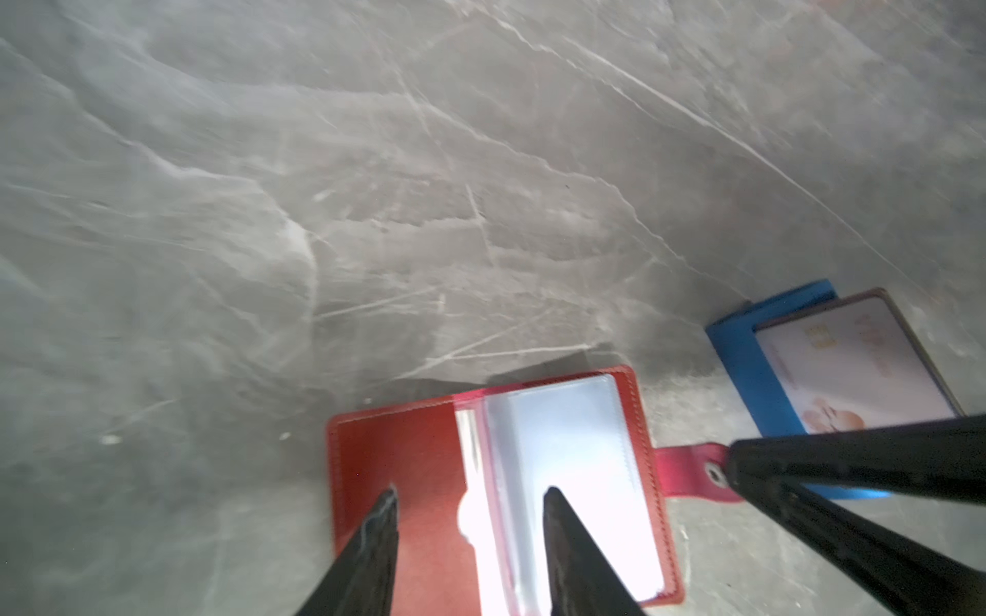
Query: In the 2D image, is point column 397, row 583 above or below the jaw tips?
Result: Below.
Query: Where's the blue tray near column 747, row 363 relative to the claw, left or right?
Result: Right.
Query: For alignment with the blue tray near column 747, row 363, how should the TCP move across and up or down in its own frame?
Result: 158 mm to the right, 31 mm down.
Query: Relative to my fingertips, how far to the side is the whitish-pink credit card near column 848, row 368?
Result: 190 mm to the right.
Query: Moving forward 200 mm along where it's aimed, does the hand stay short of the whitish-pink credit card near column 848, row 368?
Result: No.
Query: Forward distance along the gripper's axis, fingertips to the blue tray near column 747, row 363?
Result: 106 mm.
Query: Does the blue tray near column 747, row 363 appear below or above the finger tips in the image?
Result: Above.
